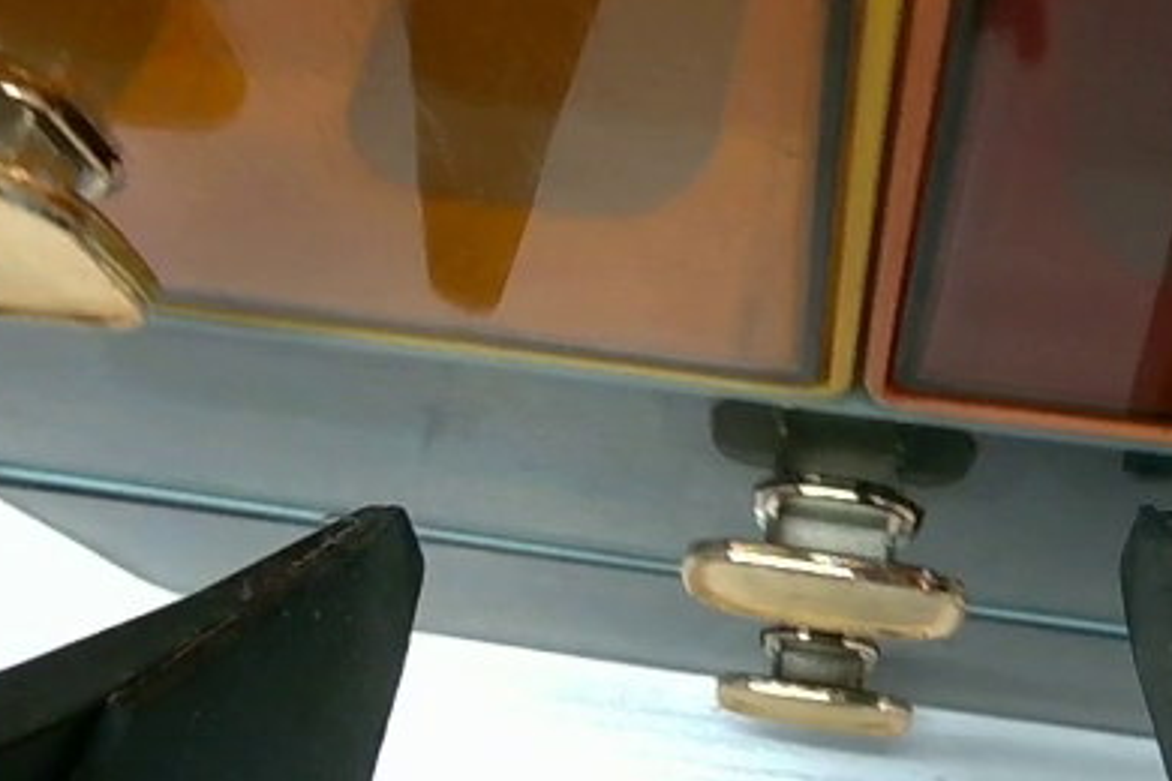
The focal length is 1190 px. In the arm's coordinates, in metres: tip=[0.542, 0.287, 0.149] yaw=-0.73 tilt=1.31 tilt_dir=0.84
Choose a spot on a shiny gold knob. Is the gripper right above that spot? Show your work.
Shiny gold knob: at (824, 596)
Spot straight below the gripper: (763, 566)
Error right in the image ≈ 0.008 m
Error up in the image ≈ -0.003 m
Image right, in the arm's axes = (cos(yaw), sin(yaw)) = (cos(-0.73), sin(-0.73)) = (0.745, -0.667)
Image up, in the arm's axes = (-sin(yaw), cos(yaw)) = (0.667, 0.745)
Move = error right × image right + error up × image up = 0.008 × (0.745, -0.667) + (-0.003) × (0.667, 0.745) = (0.004, -0.008) m
Target = tip + move = (0.542, 0.287) + (0.004, -0.008) = (0.546, 0.279) m
Distance to move = √(0.004² + (-0.008)²) = 0.009 m
Lined up (within 0.02 m)? 0.009 < 0.02, so yes
